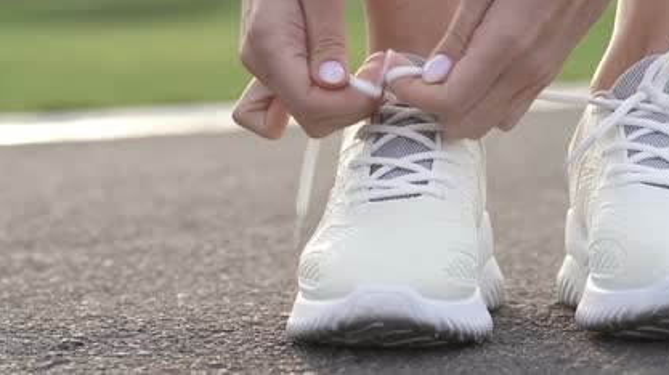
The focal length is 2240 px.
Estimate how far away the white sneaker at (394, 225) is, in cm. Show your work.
Edge pixels: (394, 106), (394, 345)
True size parallel to the image plane ≈ 11.3 cm
Apparent size = 345 − 106 = 239 px
Depth = focal length × true size ÷ apparent size = 2240 × 11.3 ÷ 239 = 105.9 cm
